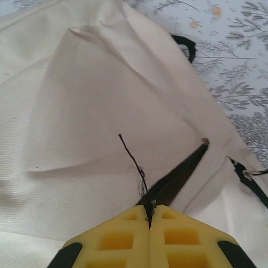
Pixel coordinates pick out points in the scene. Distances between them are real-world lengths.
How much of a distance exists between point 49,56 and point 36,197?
139 millimetres

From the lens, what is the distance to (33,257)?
0.174 m

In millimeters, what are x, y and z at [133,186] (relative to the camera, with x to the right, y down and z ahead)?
(-1, 46, 191)

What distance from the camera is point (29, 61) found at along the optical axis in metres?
0.224

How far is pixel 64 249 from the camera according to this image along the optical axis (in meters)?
0.063

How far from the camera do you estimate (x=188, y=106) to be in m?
0.209

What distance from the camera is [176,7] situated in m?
0.294

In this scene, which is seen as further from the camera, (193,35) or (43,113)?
(193,35)

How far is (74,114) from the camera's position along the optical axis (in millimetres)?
207

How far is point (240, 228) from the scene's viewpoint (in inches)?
7.16

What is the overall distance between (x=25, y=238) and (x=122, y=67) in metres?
0.180

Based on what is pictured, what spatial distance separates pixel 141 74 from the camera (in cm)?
23.0

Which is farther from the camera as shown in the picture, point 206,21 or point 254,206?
point 206,21

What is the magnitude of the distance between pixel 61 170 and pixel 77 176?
1.4 centimetres

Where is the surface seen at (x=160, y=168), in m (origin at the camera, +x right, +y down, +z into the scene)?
(0.023, 0.031, 0.195)

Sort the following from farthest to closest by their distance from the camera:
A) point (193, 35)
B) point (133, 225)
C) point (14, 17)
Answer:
point (193, 35), point (14, 17), point (133, 225)

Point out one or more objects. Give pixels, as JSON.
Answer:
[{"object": "black zipper", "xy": [181, 173]}, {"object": "loose dark thread", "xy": [130, 157]}]

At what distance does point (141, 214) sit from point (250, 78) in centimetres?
26.1
